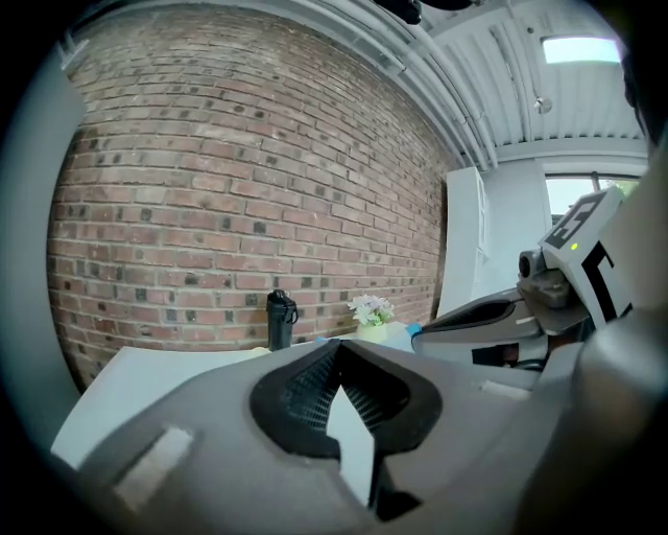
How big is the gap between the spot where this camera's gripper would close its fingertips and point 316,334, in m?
0.553

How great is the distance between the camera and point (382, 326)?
59.4 centimetres

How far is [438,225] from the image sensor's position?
1110 mm

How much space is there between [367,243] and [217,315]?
64.3 cm

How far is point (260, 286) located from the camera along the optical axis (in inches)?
18.77

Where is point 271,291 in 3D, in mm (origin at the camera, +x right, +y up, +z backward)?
(-212, -81, -498)

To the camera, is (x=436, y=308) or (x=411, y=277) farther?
(x=436, y=308)

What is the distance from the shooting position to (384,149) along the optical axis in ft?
2.340

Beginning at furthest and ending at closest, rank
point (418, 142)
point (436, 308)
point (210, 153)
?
point (436, 308), point (418, 142), point (210, 153)

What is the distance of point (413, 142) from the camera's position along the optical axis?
2.830ft

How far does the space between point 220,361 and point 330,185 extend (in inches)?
27.61

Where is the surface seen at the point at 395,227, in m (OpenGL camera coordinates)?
(0.317, 0.211, -0.800)

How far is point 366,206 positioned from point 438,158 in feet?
3.664

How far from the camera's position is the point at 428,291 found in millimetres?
1103

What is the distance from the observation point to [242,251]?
43.6cm

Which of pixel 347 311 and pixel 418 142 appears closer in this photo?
pixel 347 311

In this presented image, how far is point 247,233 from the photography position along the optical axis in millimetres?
439

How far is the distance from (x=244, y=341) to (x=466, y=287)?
4.392 ft

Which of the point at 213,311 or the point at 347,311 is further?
the point at 347,311

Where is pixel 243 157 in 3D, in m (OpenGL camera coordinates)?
(-0.289, 0.344, -0.395)

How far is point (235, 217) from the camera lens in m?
0.413

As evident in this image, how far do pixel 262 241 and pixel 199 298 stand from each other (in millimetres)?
259

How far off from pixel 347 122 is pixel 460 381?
2.894 ft

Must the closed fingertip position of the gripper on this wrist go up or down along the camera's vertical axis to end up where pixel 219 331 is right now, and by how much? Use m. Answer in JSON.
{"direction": "down", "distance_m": 0.154}

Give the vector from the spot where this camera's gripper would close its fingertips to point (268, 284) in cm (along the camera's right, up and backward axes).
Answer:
(-22.8, -0.6, -38.0)

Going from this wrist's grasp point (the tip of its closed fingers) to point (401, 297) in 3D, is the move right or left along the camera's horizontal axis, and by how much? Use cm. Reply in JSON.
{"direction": "right", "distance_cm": 38.6}

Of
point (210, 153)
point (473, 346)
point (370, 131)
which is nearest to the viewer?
point (473, 346)
